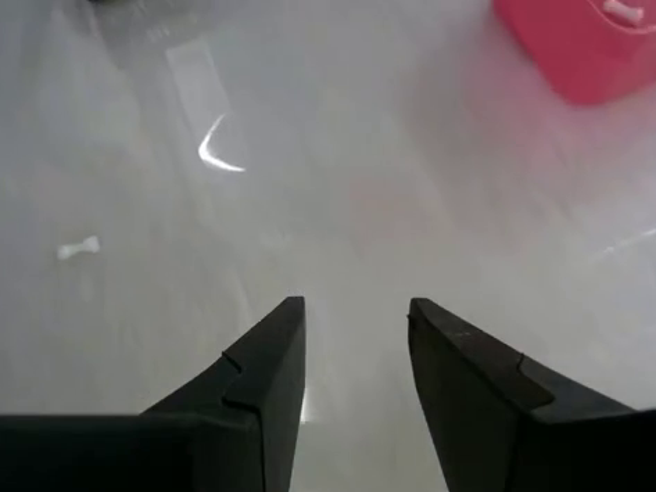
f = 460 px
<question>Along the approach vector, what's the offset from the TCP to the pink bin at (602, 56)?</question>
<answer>157 mm.</answer>
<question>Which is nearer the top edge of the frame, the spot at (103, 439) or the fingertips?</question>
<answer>The fingertips are nearer the top of the frame than the spot at (103, 439).</answer>
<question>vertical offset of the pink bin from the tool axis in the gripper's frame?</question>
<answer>67 mm up in the tool frame.</answer>
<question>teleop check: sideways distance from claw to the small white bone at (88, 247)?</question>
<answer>Best guess: 158 mm to the left.</answer>
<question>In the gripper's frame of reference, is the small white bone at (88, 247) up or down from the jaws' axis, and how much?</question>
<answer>You'd move 42 mm down.</answer>
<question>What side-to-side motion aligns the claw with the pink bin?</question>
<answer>Probably 133 mm to the right.</answer>
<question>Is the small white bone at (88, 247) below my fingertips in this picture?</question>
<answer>No.</answer>
